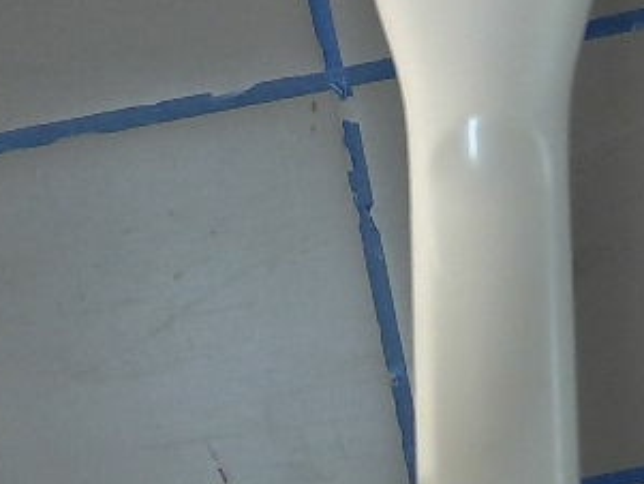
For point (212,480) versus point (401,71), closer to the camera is point (401,71).
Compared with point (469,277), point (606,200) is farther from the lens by 367 mm.
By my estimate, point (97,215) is 524 mm from the camera.
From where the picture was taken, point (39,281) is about 534 mm away.
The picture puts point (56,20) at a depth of 504 mm.
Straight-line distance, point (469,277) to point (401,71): 32 mm.
